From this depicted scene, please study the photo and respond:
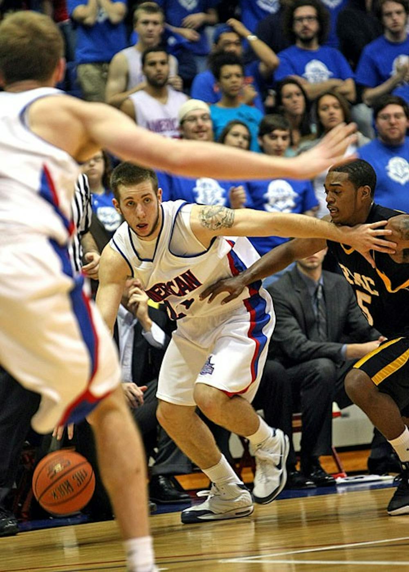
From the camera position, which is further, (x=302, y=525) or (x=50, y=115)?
(x=302, y=525)

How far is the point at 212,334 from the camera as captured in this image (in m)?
11.7

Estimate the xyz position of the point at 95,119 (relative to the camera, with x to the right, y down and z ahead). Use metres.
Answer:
(-0.36, -0.55, 6.36)

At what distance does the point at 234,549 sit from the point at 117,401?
8.50 ft

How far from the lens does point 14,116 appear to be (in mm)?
6387

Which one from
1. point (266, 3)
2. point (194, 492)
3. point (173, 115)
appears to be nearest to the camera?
point (194, 492)

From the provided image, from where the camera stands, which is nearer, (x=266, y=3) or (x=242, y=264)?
(x=242, y=264)

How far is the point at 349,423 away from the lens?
55.1 ft

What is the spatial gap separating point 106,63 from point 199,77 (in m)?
1.13

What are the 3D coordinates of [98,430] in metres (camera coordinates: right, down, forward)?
(-0.36, 0.49, 6.52)

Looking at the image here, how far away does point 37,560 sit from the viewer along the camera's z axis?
9.70m

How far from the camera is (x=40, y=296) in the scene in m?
6.01

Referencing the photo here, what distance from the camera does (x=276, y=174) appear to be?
6465 mm

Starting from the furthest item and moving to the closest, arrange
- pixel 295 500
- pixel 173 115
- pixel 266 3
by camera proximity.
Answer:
pixel 266 3, pixel 173 115, pixel 295 500

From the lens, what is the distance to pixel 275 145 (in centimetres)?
1766

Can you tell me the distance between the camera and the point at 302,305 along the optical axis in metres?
15.8

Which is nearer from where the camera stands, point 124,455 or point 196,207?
point 124,455

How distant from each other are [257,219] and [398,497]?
66.7 inches

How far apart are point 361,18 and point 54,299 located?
17.7 meters

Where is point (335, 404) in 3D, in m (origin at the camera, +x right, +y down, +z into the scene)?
(1.18, 1.06, 17.06)

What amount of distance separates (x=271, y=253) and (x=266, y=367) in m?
3.80

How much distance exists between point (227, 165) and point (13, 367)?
0.98 meters

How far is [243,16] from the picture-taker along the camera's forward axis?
2311 cm
